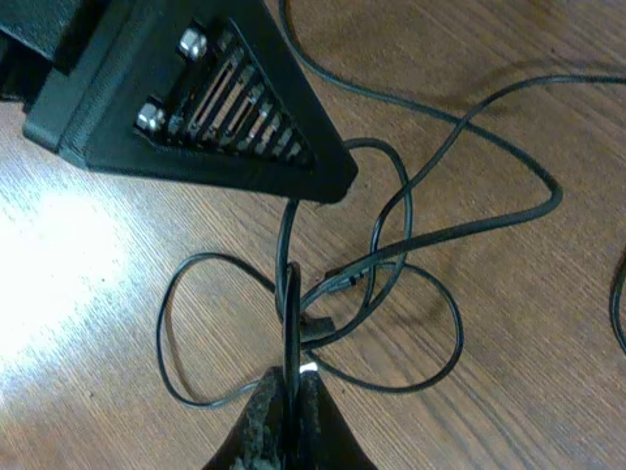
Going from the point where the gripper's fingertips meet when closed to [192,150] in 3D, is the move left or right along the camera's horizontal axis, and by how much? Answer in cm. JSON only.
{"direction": "left", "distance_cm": 2.8}

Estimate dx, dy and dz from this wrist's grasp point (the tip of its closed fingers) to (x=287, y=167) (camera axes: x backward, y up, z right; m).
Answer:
(-0.033, 0.055, -0.004)

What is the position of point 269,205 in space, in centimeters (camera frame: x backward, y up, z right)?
(-27.0, 1.9, -2.8)

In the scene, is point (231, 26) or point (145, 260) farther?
point (145, 260)

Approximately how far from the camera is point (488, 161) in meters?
0.240

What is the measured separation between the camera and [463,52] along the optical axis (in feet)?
0.825

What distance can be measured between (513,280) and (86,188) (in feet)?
0.962

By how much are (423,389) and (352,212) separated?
0.352 ft

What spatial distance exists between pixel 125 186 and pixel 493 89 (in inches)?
9.81

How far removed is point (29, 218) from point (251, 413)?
330mm

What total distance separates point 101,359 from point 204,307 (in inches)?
3.45

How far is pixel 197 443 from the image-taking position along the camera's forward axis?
0.263 meters

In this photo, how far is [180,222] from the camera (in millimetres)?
285

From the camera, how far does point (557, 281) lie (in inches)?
8.84

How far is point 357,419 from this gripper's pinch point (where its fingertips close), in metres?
0.165

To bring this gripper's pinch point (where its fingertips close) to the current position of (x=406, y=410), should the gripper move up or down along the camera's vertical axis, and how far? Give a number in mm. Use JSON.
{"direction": "down", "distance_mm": 62}

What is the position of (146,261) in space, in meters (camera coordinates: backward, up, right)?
(-0.288, -0.018, -0.115)

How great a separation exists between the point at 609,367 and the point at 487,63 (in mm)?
175

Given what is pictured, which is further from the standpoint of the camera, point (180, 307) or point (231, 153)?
point (180, 307)

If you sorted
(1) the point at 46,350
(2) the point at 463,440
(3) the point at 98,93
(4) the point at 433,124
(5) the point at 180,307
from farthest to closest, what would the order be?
(1) the point at 46,350 > (5) the point at 180,307 > (4) the point at 433,124 > (2) the point at 463,440 > (3) the point at 98,93

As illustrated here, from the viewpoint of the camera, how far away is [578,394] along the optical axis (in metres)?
0.216

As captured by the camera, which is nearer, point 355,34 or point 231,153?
point 231,153

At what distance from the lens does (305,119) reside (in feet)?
0.402

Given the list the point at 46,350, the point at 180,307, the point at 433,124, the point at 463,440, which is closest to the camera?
the point at 463,440

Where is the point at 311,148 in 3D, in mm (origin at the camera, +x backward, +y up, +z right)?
(-128, 26, -1)

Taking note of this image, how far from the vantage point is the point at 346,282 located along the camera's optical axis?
25.1 cm

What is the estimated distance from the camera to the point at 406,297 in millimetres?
243
